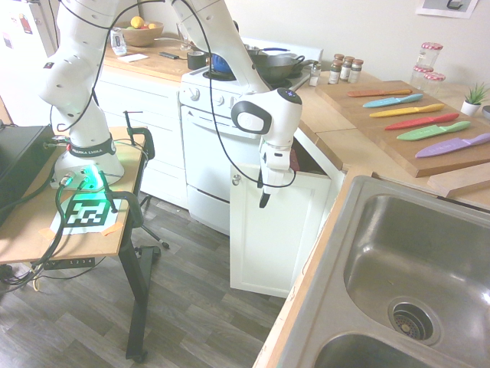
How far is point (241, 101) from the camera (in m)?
0.748
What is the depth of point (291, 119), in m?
0.745
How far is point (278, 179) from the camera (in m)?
0.793
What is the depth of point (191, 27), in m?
0.654
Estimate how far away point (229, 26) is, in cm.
67.1
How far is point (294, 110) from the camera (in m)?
0.733
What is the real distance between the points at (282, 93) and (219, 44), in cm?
18.3
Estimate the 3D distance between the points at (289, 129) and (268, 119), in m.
0.063
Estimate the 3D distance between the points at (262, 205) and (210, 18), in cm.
52.0
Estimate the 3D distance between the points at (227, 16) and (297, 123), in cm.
29.3
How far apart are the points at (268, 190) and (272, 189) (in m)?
0.011
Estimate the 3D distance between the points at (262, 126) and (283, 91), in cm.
9.7
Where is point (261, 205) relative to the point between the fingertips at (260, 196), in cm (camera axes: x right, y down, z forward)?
0.0, 2.6, -4.0
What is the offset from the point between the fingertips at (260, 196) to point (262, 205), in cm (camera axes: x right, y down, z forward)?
0.3, 2.6, -4.0
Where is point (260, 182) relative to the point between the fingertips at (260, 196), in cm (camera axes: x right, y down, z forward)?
0.1, -4.7, 1.4
